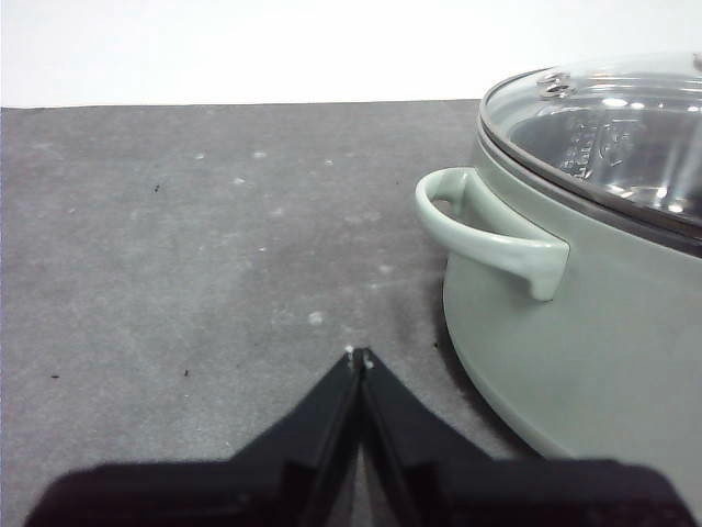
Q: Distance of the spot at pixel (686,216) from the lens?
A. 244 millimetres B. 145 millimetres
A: B
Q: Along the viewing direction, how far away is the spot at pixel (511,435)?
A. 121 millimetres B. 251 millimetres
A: B
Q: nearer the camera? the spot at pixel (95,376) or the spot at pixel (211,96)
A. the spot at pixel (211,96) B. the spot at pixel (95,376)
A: B
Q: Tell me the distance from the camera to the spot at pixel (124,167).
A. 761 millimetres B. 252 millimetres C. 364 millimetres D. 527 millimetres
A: D
